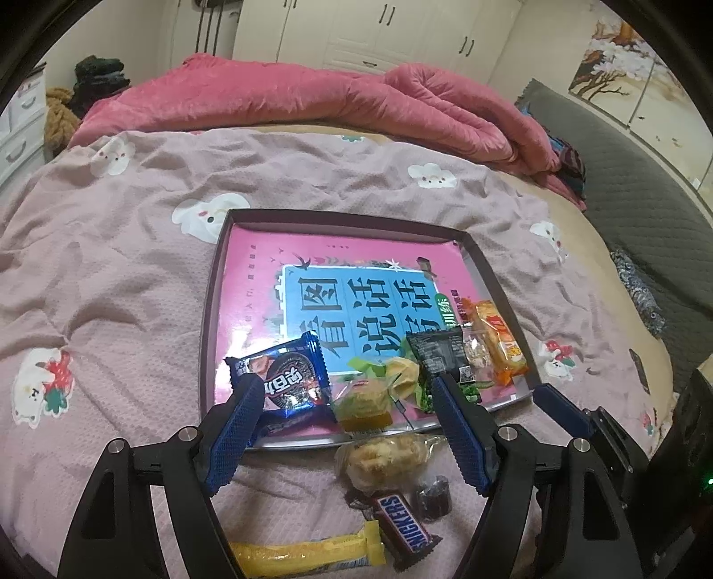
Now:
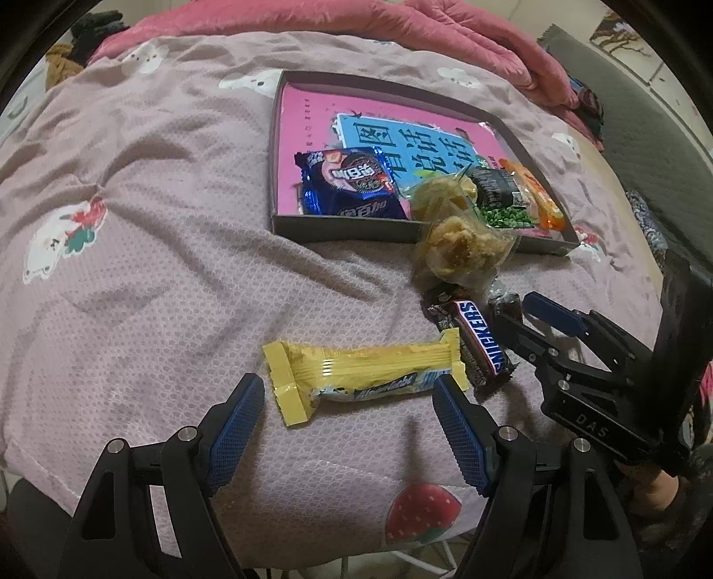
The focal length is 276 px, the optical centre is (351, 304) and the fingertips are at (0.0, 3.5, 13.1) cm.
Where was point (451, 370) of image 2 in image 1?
[366, 555]
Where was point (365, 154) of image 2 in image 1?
[294, 352]
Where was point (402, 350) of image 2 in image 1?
[315, 549]
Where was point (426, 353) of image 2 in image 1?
[339, 550]
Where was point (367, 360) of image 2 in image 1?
[282, 560]
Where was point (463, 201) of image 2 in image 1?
[388, 415]
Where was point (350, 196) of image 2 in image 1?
[273, 415]
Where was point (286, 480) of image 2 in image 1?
out of view
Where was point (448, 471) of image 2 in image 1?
out of view
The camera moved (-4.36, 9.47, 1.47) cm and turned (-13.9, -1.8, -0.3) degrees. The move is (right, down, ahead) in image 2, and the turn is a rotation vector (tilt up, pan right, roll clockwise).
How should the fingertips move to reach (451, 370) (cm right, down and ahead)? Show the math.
In image 1: (366, 555)
Lens distortion: too large to triangulate
Estimated depth: about 14.7 cm
Right of the camera: about 5.7 cm
Down from the camera: about 3.7 cm
Offset = (right, down, depth) - fingertips = (5.7, 3.7, 14.7) - (0.0, 3.5, 13.1) = (5.7, 0.2, 1.6) cm
If I closed now, would that point be between the fingertips? no
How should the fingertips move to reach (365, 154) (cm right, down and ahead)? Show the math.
In image 1: (294, 352)
Lens distortion: too large to triangulate
Estimated depth: about 17.6 cm
Right of the camera: about 1.0 cm
Down from the camera: about -10.8 cm
Offset = (right, down, depth) - fingertips = (1.0, -10.8, 17.6) - (0.0, 3.5, 13.1) = (1.0, -14.3, 4.5) cm
If I closed now, would that point be between the fingertips? no
